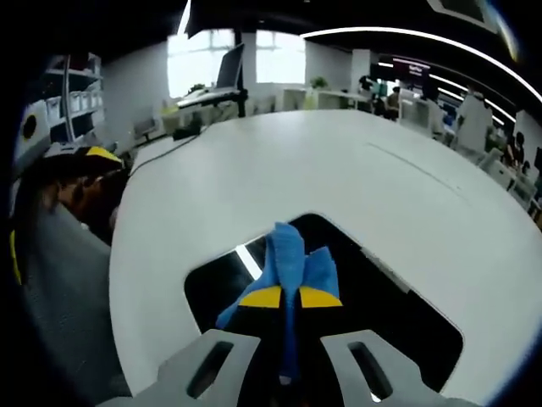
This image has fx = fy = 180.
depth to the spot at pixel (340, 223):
19.1 centimeters
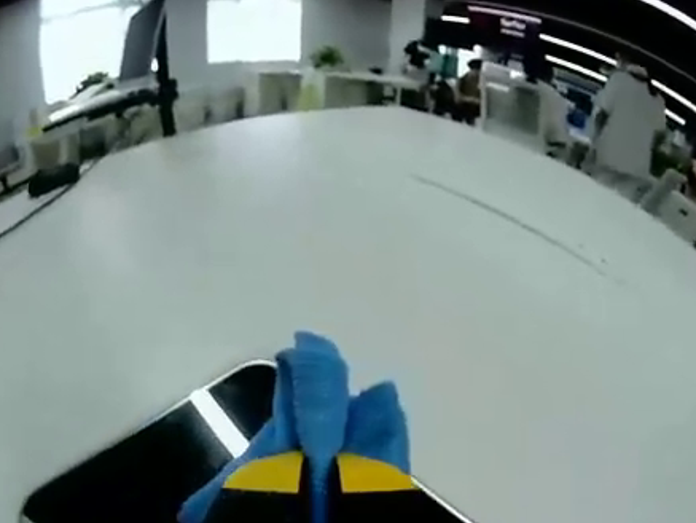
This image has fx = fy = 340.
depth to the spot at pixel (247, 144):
50.9 centimeters
